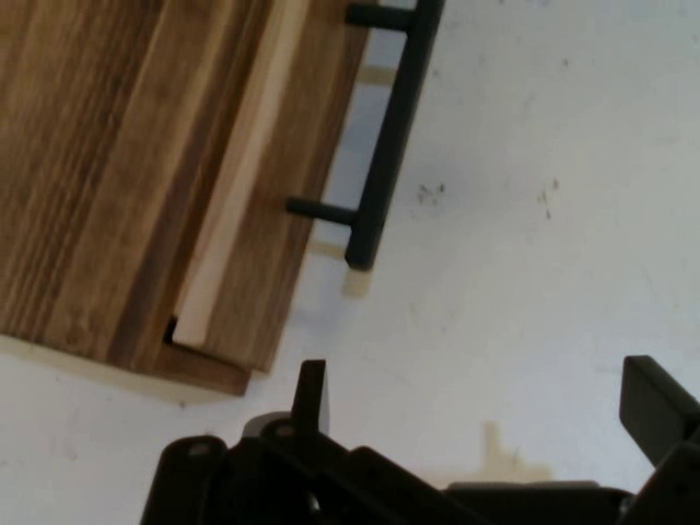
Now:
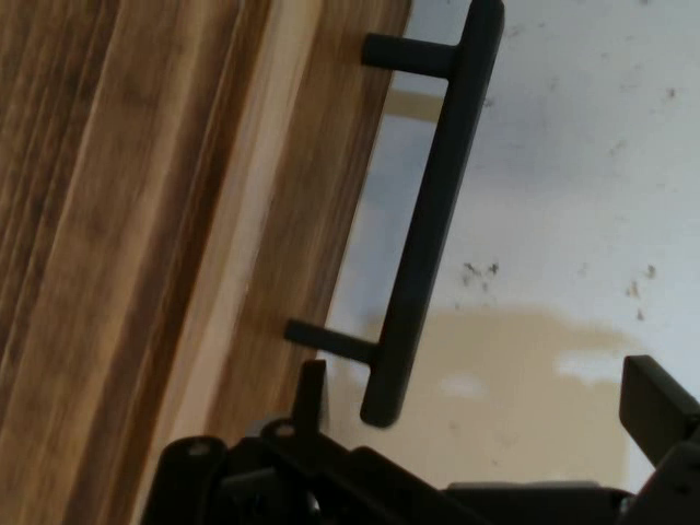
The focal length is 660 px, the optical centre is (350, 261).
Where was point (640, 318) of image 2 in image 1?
[548, 217]
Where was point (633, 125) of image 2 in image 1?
[539, 85]
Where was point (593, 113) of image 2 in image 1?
[510, 78]
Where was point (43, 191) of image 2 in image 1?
[121, 72]
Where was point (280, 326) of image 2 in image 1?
[283, 201]
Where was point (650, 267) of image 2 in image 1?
[555, 181]
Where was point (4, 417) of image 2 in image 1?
[84, 224]
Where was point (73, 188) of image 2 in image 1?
[145, 69]
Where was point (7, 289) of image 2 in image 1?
[89, 138]
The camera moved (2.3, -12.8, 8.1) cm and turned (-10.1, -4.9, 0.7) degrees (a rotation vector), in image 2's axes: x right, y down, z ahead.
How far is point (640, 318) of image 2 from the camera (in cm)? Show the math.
Match in image 1: (548, 217)
Lens distortion: small
With the camera's turn undone = (548, 217) rotated by (10.1, 4.9, -0.7) degrees = (617, 91)
Parallax in y = 91 - 318 = -227 px
Pixels from centre = 91 - 261 = -170 px
Depth = (focal length * move down - pixels from centre * move ahead) / parallax = (660 * (-12.8) - (-170) * 8.1) / (-227) = (-8448 - (-1377)) / (-227) = -7071 / (-227) = 31.1 cm
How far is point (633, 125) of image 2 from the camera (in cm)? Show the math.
Match in image 1: (539, 85)
Lens distortion: small
With the camera's turn undone = (539, 85) rotated by (10.1, 4.9, -0.7) degrees = (614, -58)
Parallax in y = -58 - 125 = -183 px
Pixels from centre = -58 - 261 = -319 px
Depth = (focal length * move down - pixels from centre * move ahead) / parallax = (660 * (-12.8) - (-319) * 8.1) / (-183) = (-8448 - (-2583.9)) / (-183) = -5864.1 / (-183) = 32.0 cm
